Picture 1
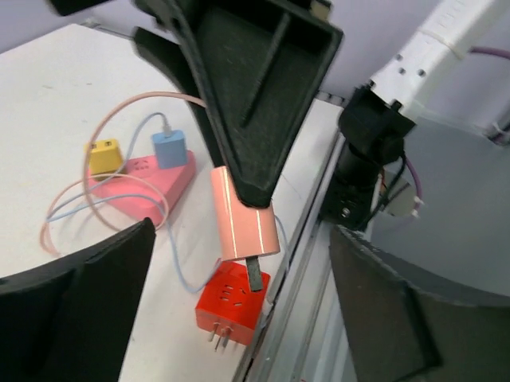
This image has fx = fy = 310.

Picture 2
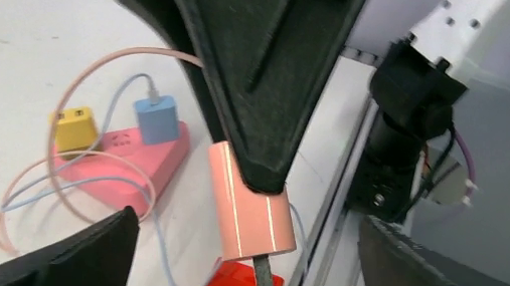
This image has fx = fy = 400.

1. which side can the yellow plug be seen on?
Left
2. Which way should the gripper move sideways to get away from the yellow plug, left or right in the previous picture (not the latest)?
Right
